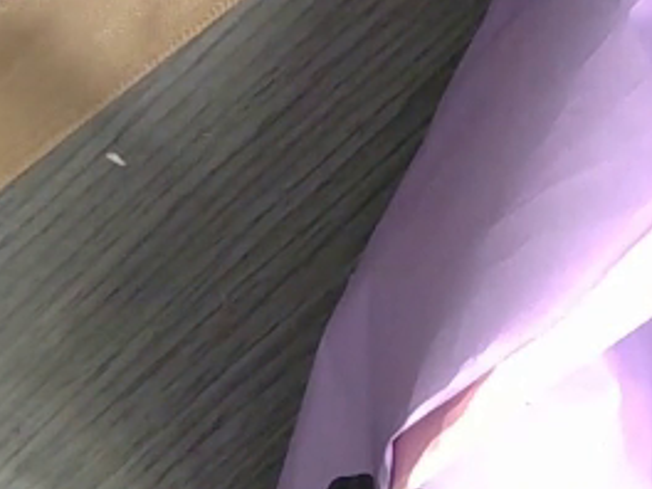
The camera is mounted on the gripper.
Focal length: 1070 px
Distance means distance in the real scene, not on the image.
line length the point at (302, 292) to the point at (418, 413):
75 millimeters
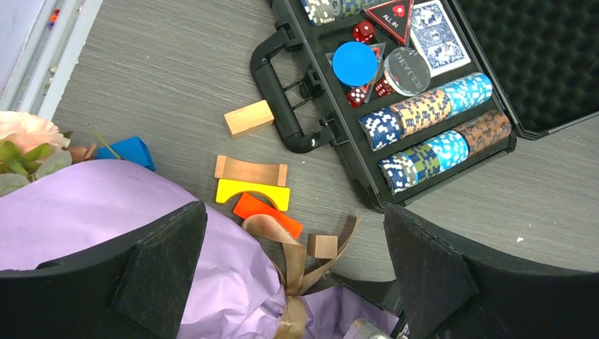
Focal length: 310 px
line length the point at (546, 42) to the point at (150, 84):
474 millimeters
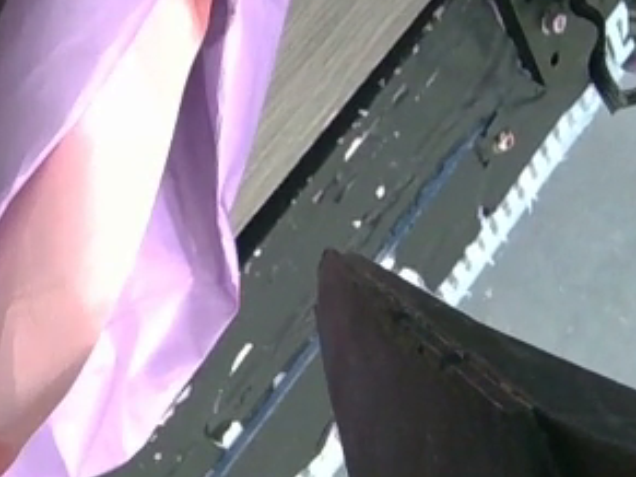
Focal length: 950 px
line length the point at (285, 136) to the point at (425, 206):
94 millimeters
